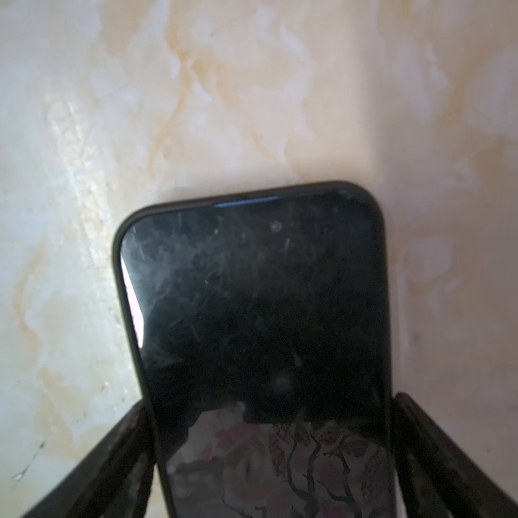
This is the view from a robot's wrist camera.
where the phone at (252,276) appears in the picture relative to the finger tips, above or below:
above
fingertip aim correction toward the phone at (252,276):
left 5 mm, up 45 mm
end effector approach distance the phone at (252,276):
6 mm
